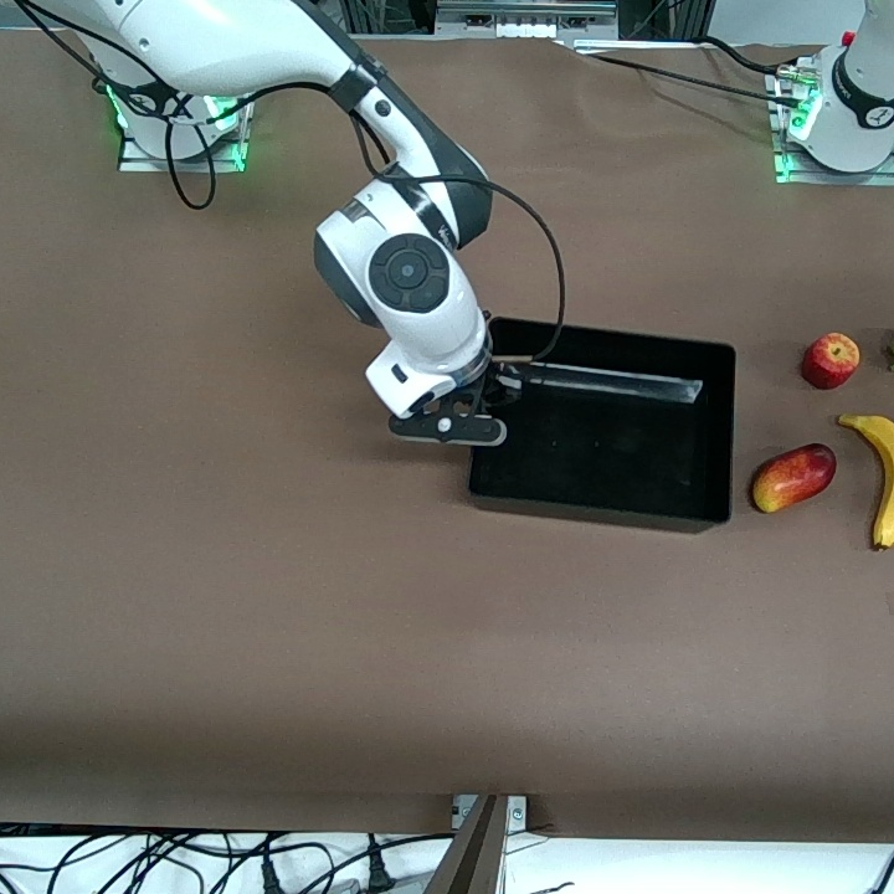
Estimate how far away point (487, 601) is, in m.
1.04
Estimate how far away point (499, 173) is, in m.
1.25
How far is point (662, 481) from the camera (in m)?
1.10
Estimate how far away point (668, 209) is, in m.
1.24
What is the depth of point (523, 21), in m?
2.18
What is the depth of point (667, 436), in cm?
111.7
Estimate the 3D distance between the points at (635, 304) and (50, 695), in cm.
93.2
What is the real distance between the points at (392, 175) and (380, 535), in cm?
50.0
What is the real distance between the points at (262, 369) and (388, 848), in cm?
65.0
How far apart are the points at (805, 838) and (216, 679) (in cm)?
73.7
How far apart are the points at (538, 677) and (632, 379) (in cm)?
42.8
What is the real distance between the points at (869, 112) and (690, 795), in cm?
96.4
